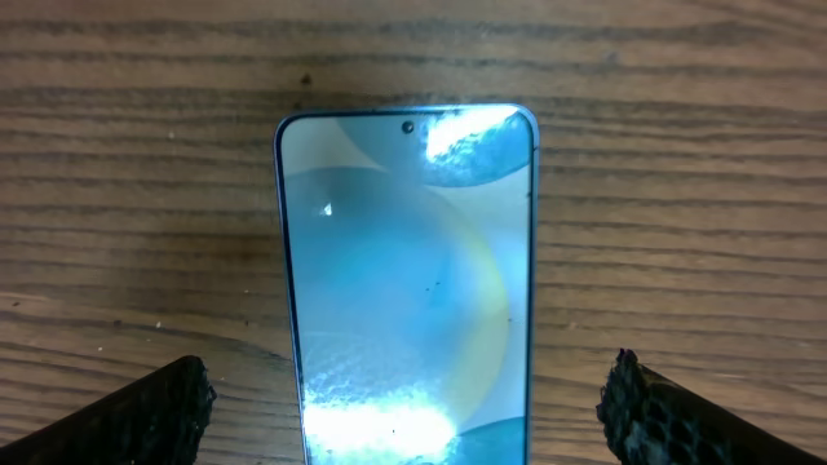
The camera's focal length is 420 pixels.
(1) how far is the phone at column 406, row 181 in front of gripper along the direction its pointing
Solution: 44 millimetres.
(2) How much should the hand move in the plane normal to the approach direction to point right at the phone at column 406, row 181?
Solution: 1 millimetre to the left, 33 millimetres up.
